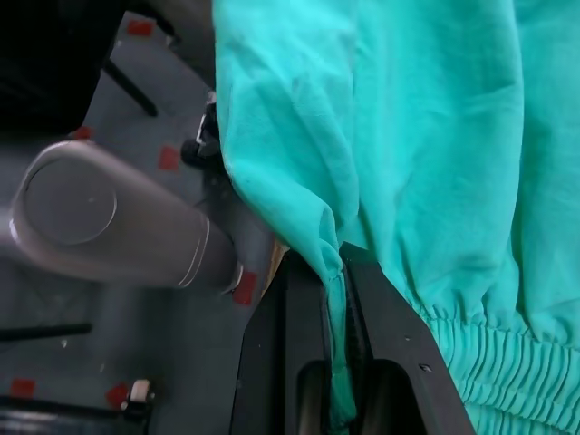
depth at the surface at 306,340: 6 cm
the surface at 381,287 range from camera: 7 cm
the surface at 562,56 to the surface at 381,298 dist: 10 cm
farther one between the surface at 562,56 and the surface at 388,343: the surface at 562,56
